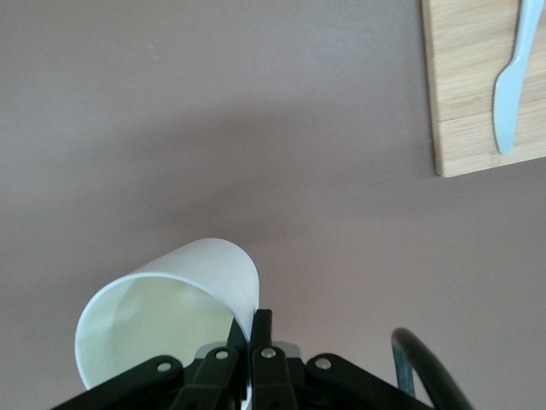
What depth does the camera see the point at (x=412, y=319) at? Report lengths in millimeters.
388 mm.
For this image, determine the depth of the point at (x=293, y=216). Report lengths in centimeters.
34.7 cm.
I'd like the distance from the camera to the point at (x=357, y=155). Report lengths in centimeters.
32.4 cm.
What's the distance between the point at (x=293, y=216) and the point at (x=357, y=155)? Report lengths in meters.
0.090 m.
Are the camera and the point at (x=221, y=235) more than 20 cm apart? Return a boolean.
True
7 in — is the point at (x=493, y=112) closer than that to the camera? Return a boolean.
False
